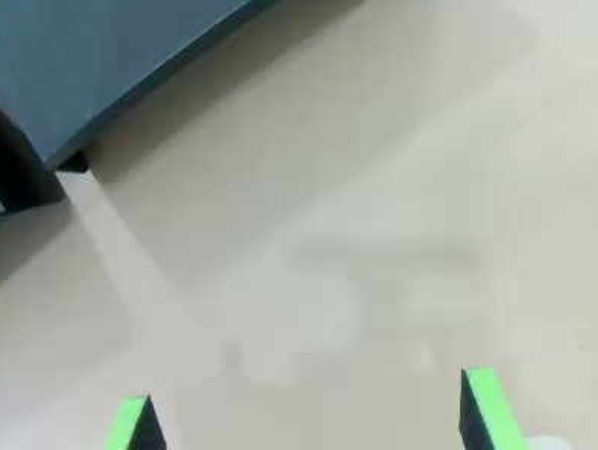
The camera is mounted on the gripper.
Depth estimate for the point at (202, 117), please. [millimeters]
267 millimeters
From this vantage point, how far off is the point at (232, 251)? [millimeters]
256 millimeters
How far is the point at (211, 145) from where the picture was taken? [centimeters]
26.4 centimeters
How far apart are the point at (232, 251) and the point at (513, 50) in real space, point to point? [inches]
6.6 inches
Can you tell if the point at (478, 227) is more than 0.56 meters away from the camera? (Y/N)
N
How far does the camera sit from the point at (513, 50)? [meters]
0.246 meters
